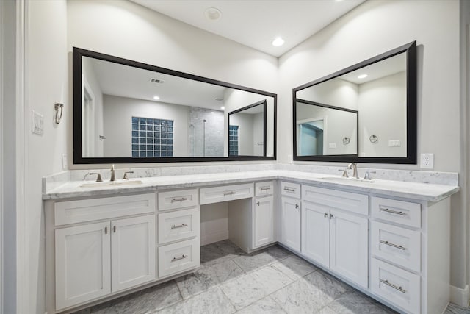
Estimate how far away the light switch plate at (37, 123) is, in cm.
113.0
